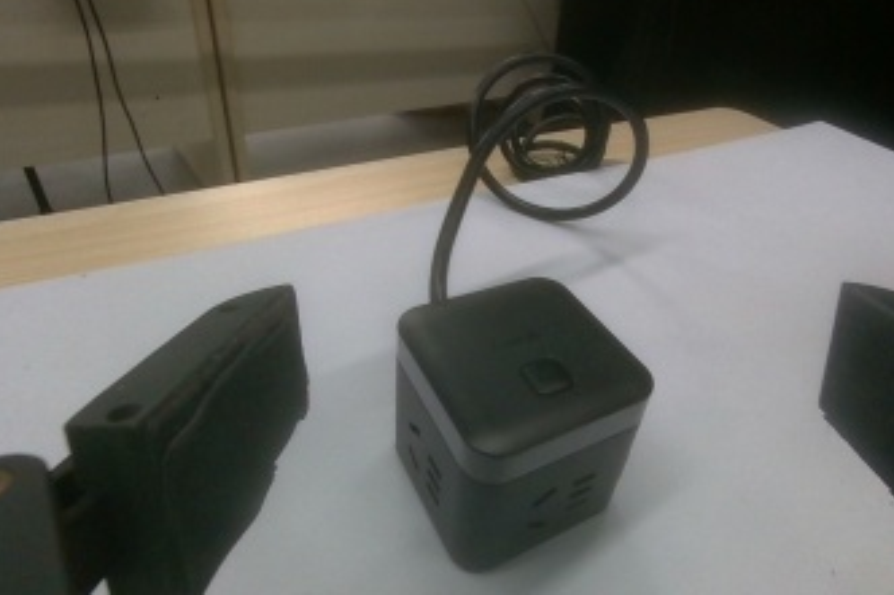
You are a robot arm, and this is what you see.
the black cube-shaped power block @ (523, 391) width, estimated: 8.1 centimetres
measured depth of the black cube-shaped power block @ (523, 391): 15.5 centimetres
